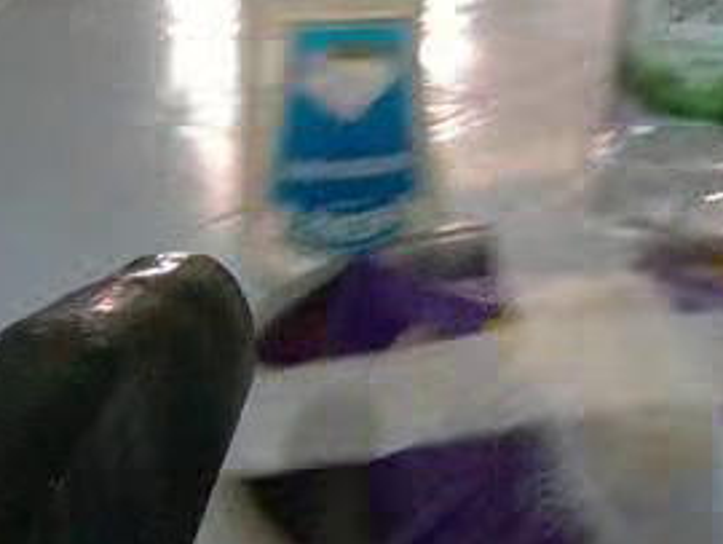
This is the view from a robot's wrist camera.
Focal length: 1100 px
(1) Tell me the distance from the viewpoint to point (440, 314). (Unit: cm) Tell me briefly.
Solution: About 23.2cm.
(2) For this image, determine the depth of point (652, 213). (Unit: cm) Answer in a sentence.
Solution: Point (652, 213) sits about 31.5cm away.
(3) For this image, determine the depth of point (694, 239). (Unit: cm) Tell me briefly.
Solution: About 27.1cm from the camera.
